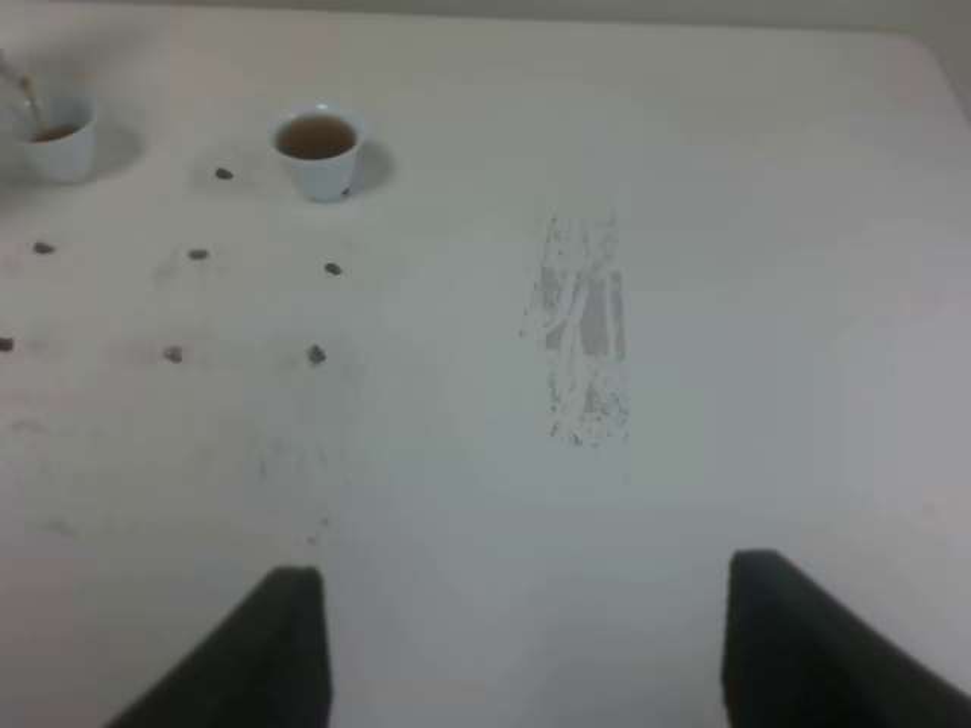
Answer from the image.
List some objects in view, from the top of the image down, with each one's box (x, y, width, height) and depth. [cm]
white cup: [12, 94, 85, 90], 53.8 cm
white cup: [270, 103, 96, 99], 52.8 cm

